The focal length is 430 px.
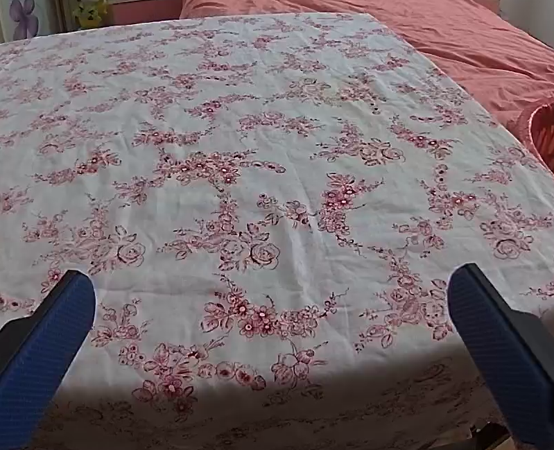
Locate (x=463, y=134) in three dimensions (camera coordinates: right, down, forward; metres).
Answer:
(0.164, -0.075, 0.345)

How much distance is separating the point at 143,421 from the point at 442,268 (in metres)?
0.179

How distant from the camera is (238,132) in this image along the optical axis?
1.125 feet

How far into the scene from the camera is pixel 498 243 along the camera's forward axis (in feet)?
0.810

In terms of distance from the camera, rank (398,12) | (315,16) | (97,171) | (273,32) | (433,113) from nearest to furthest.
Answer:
(97,171)
(433,113)
(273,32)
(315,16)
(398,12)

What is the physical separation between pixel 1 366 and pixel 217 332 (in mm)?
138

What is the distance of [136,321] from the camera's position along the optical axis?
8.12 inches

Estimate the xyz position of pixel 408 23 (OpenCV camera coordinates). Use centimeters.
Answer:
(52.7, -77.9, 150.2)

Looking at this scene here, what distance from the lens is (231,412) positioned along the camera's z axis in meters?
0.188

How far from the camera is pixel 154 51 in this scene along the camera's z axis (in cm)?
49.5

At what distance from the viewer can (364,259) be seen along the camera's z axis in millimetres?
241

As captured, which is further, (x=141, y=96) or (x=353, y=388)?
(x=141, y=96)

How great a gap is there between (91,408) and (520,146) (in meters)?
0.371

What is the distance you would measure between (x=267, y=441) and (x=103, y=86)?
377mm

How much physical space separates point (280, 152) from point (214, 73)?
0.171 meters

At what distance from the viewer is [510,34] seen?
1458 mm

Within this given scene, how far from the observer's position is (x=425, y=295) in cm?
22.0

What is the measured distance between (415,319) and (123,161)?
0.233m

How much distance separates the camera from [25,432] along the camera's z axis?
0.072m

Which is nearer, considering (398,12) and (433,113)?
(433,113)

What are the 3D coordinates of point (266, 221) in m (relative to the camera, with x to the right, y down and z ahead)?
(-0.006, -0.002, 0.265)

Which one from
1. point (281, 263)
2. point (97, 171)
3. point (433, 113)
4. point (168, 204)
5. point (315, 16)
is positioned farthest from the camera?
point (315, 16)

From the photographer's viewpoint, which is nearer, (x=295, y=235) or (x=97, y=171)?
(x=295, y=235)
